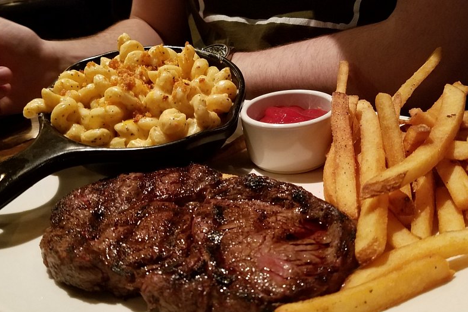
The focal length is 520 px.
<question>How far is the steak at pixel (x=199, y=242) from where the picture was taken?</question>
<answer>Approximately 27.2 centimetres.</answer>
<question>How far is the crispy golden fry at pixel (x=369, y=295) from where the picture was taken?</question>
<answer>Approximately 24.3 centimetres.</answer>
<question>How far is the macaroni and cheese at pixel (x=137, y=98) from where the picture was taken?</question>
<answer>Approximately 38.0 centimetres.</answer>
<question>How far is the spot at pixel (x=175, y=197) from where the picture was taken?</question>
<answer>Approximately 30.5 centimetres.</answer>
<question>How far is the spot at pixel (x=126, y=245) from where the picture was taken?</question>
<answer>Approximately 27.5 centimetres.</answer>
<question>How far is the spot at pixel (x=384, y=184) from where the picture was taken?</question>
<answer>Approximately 26.4 centimetres.</answer>
